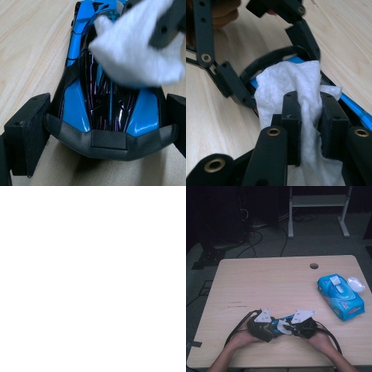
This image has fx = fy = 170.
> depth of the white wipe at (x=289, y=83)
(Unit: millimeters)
91
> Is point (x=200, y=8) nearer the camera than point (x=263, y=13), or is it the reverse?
point (x=200, y=8)
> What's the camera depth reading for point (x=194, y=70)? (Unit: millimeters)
177
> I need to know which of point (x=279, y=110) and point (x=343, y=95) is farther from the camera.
point (x=343, y=95)
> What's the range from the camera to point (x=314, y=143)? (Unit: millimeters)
78
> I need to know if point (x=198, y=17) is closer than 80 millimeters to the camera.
Nope
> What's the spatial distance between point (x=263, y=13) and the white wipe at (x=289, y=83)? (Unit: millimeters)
101
